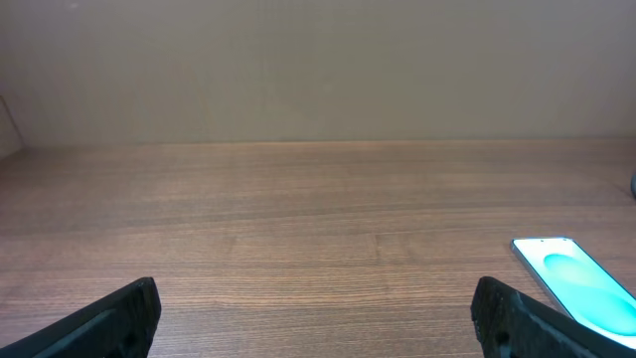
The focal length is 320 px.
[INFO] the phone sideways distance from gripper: 25.1 cm to the right.
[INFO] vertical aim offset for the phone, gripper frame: 15.5 cm down.
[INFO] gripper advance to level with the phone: 14.6 cm.
